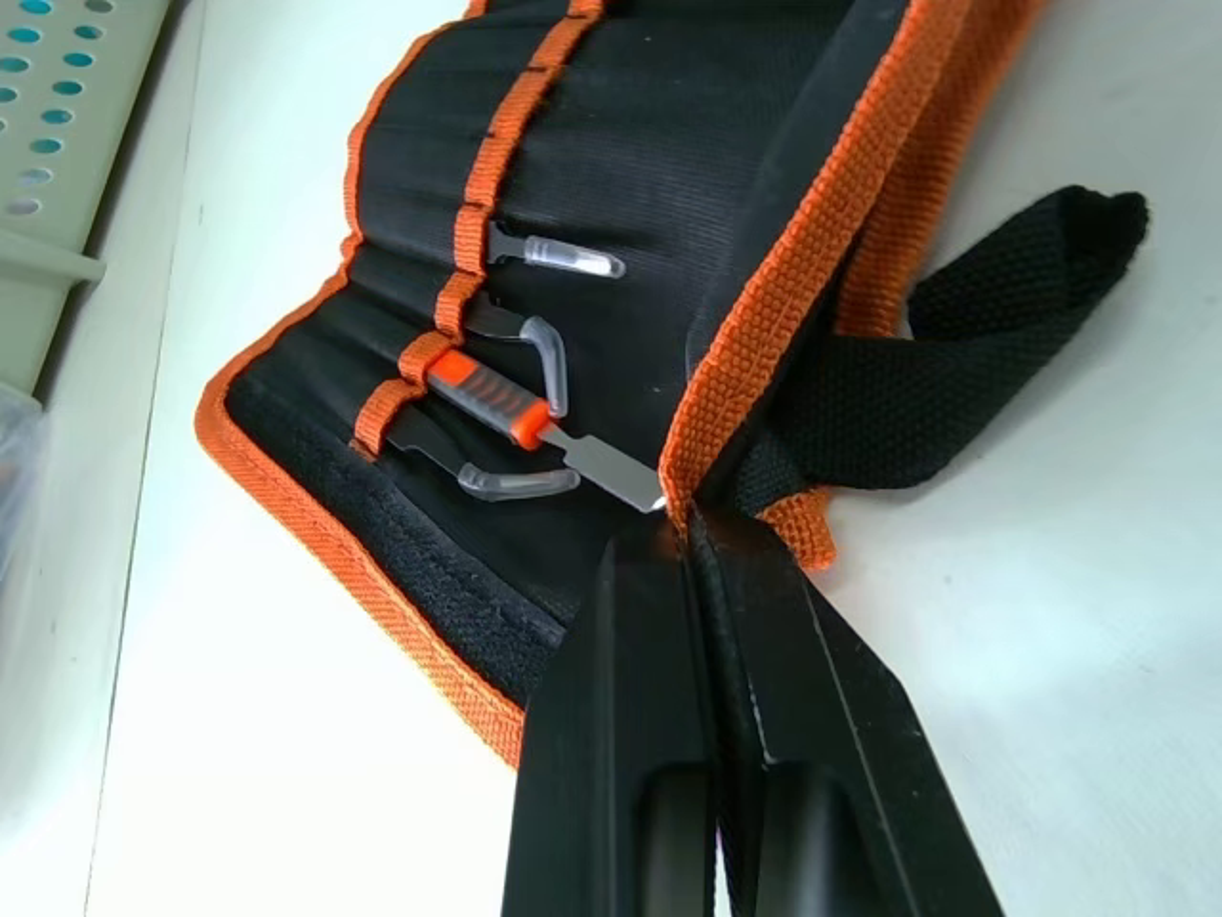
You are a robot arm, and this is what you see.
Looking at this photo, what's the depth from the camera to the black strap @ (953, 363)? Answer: 9.7 centimeters.
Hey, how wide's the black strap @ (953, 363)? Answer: 2.0 centimeters.
